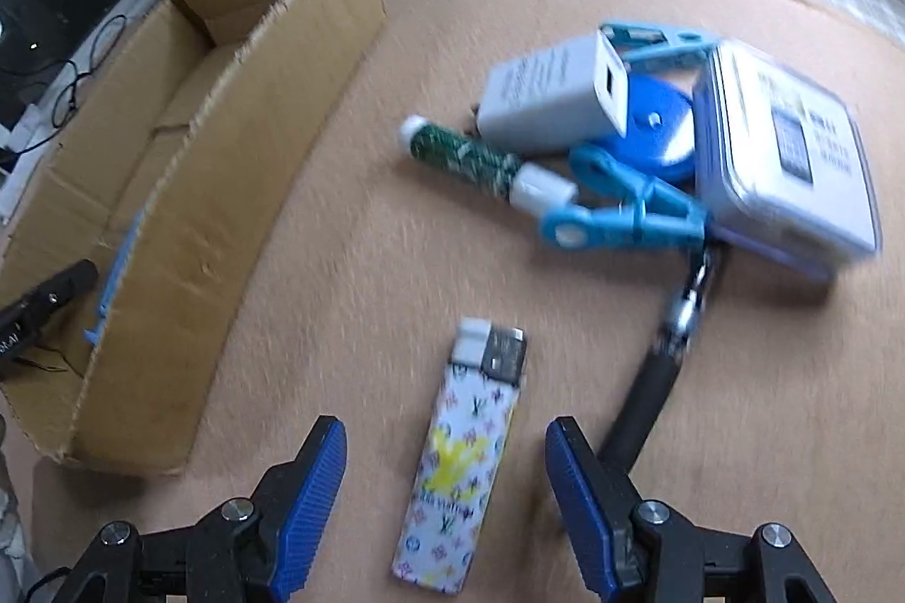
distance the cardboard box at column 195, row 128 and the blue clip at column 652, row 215 145 millimeters.
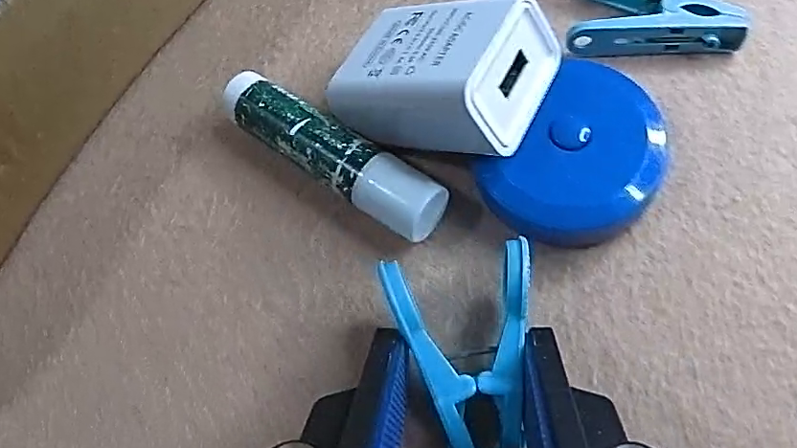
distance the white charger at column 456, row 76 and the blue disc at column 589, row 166 39 millimeters.
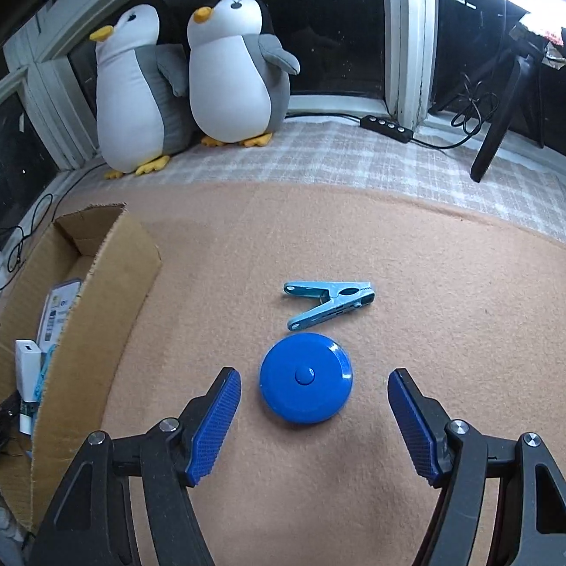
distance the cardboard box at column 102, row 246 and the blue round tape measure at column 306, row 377 151 millimeters.
